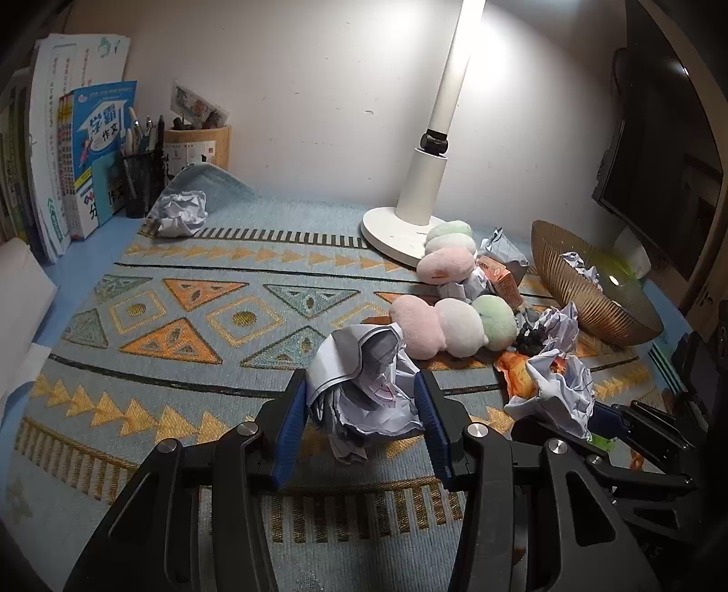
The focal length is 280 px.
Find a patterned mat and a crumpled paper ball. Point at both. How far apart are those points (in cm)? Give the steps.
Patterned mat: at (191, 296), depth ~ 20.5 cm
Crumpled paper ball: at (364, 392), depth ~ 10.7 cm
Gap across the image ~ 14.9 cm
Depth gap = 20.5 - 10.7 = 9.8 cm
Straight-line distance = sqrt(gap across the image**2 + depth gap**2) = sqrt(14.9**2 + 9.8**2) = 17.8 cm
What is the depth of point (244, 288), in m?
0.225
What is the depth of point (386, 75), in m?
0.292
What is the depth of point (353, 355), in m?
0.105
